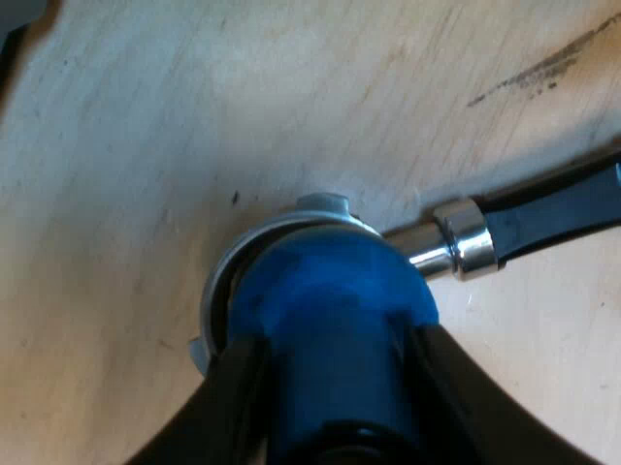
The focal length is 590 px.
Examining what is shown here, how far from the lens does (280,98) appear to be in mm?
196

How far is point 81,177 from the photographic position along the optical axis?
0.191 m

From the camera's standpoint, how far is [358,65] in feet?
0.650

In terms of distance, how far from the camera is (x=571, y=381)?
205 mm

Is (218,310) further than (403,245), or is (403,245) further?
(403,245)

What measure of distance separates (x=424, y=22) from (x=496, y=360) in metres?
0.118

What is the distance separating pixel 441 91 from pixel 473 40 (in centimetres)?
2.1

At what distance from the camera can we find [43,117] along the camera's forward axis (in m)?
0.190

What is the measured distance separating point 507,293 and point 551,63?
8.0 centimetres

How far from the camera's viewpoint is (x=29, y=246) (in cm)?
19.0

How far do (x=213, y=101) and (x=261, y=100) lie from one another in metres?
0.016

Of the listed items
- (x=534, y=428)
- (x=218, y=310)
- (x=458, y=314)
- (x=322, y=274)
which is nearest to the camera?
(x=534, y=428)

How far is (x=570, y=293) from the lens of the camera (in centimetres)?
20.5

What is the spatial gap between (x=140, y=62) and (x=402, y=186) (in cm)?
9.5

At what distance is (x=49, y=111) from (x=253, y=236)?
9.1cm

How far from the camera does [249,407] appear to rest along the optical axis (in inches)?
3.83

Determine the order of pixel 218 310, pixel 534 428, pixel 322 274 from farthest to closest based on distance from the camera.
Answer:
pixel 218 310
pixel 322 274
pixel 534 428

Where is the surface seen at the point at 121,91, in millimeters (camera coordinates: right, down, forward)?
(-64, -50, 192)

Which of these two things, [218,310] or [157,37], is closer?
[218,310]

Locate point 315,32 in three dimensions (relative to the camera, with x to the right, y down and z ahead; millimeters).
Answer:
(-1, -72, 197)

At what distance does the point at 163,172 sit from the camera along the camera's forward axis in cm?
19.3

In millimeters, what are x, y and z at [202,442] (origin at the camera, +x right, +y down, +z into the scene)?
(-15, 26, 79)

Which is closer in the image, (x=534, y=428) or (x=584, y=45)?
(x=534, y=428)
